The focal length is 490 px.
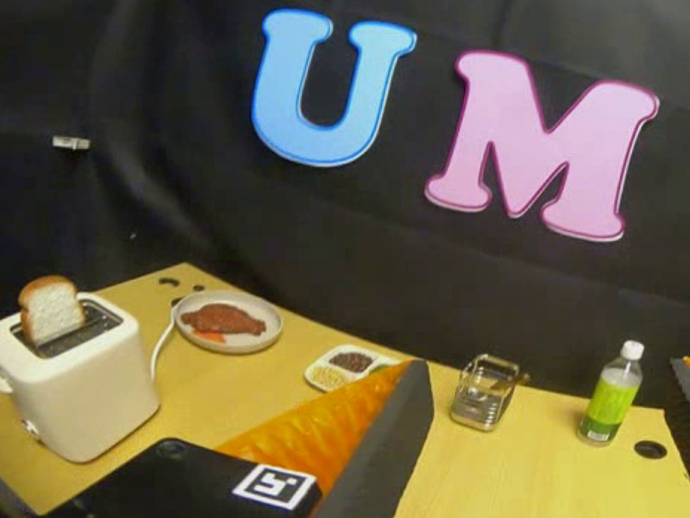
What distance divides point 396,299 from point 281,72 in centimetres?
54.6

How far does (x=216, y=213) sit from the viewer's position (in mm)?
1071

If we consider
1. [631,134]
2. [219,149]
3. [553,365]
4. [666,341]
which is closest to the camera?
[631,134]

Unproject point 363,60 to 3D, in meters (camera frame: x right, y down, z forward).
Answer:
(0.012, -0.402, 0.824)

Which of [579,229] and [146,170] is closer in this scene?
[579,229]

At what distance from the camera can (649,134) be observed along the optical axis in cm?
64.5

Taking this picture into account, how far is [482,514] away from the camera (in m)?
0.520

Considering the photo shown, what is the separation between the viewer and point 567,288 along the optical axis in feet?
2.578

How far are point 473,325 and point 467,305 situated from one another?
4.5 centimetres

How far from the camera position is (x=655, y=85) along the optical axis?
616 mm

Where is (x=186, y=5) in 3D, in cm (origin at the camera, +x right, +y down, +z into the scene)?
(-44.7, -62.1, 98.5)

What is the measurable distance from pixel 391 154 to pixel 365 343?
406 millimetres

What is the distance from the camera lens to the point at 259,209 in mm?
1011

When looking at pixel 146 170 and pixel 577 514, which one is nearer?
pixel 577 514

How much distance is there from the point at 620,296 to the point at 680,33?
545mm

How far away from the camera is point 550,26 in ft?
2.173

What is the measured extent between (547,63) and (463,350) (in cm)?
62.2

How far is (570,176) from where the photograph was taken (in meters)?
0.725

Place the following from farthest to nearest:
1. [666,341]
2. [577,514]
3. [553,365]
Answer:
[553,365]
[666,341]
[577,514]

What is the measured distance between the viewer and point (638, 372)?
58.8cm

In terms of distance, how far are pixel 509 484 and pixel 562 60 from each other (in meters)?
0.752

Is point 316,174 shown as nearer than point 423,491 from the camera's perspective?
No

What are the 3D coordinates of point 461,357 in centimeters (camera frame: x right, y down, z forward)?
(21.1, 22.1, 91.5)
